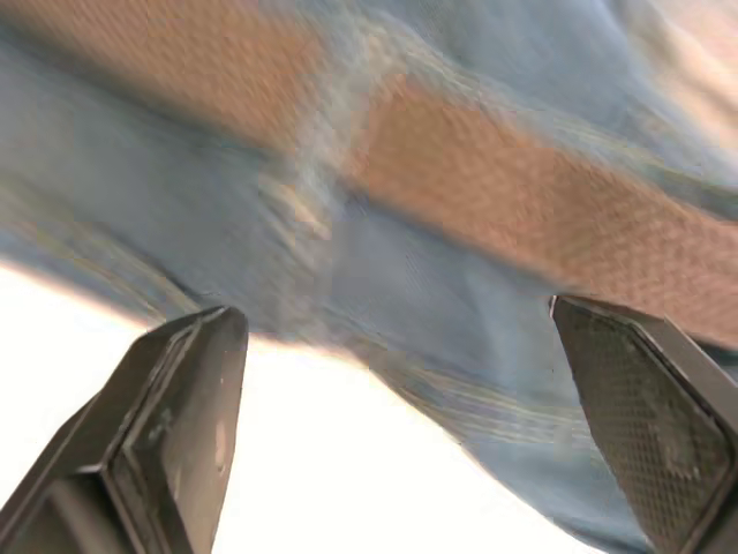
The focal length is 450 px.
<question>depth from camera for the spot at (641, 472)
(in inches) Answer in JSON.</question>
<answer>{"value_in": 2.8}</answer>
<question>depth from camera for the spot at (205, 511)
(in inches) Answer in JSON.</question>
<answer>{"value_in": 2.7}</answer>
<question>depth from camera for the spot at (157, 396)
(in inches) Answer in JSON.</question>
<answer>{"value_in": 2.4}</answer>
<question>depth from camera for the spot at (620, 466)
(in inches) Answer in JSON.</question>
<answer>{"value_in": 3.0}</answer>
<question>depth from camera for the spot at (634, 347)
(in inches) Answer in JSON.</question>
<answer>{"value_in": 2.8}</answer>
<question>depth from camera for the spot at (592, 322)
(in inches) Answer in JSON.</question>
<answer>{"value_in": 3.3}</answer>
